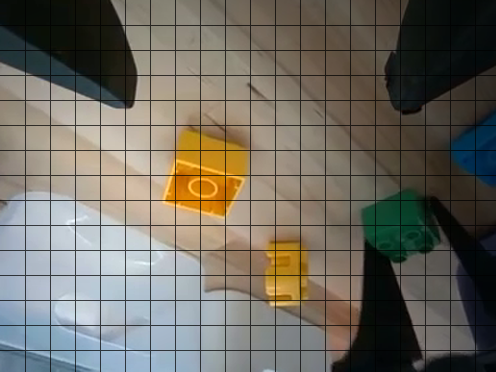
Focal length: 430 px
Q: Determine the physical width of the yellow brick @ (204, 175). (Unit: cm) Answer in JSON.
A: {"answer_cm": 3.2}
